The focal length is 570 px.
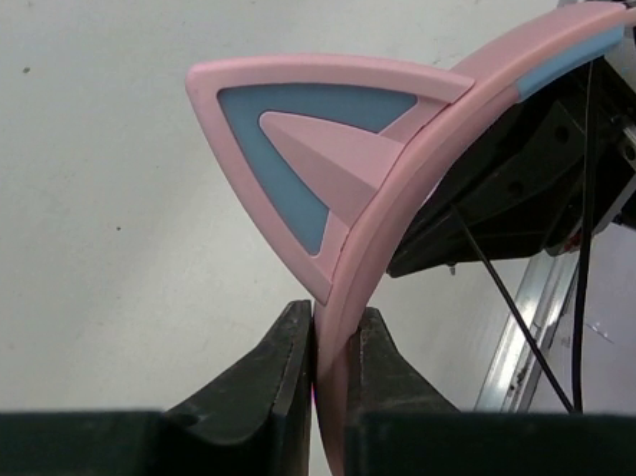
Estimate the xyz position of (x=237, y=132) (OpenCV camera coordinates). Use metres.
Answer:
(-0.015, -0.020, 0.108)

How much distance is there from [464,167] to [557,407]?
0.848 feet

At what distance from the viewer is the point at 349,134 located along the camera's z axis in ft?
0.353

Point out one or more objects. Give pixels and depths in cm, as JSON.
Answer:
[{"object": "cat ear", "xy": [319, 144], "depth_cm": 10.8}]

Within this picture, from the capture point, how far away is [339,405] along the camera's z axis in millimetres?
116

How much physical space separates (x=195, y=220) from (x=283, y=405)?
16.21 inches

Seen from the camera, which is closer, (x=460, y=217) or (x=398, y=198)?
(x=398, y=198)

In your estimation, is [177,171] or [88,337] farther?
[177,171]

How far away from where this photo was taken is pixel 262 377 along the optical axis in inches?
3.68

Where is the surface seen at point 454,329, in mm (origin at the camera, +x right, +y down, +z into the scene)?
(108, 72, 439)

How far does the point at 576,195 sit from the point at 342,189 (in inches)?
6.54

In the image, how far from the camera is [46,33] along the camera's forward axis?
1.802 ft

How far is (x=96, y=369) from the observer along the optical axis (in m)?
0.445

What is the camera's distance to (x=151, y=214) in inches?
19.05

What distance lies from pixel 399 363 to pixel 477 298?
0.366 meters

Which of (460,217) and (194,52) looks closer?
(460,217)

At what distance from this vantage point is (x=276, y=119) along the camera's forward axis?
0.107 metres

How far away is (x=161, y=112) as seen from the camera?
0.515m
